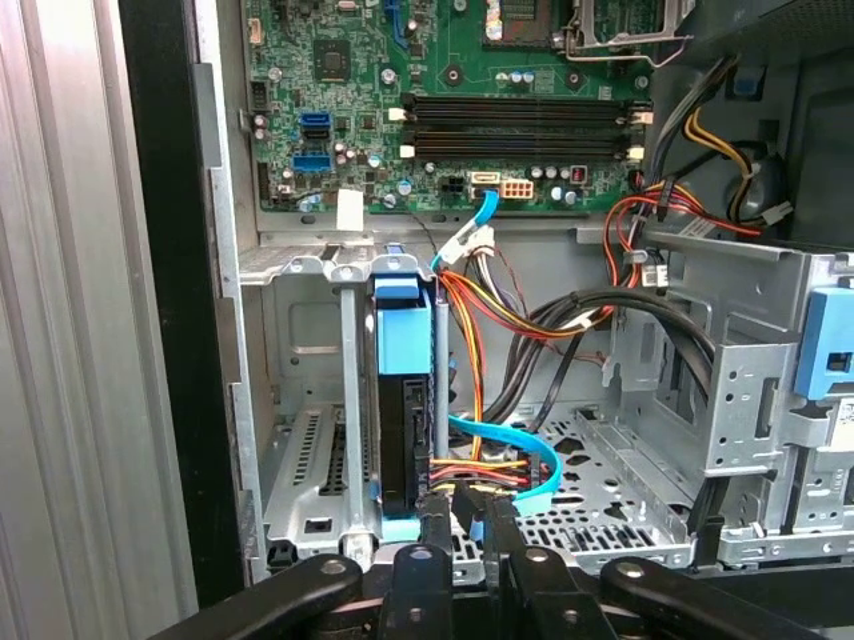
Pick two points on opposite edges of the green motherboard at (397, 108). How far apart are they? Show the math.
Real span ≈ 23.7 cm
Endpoints: (251, 108), (647, 108)
Span in pixels = 647 − 251 = 396 px
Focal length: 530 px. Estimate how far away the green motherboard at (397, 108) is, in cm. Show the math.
Distance from the camera = focal length × real span / span in pixels = 530 × 23.7 / 396 = 31.7 cm
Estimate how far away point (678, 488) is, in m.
0.299
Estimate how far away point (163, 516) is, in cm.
38.8
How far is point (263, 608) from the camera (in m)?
0.091
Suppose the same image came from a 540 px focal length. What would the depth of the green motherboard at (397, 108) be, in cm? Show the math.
Distance from the camera = focal length × real span / span in pixels = 540 × 23.7 / 396 = 32.3 cm
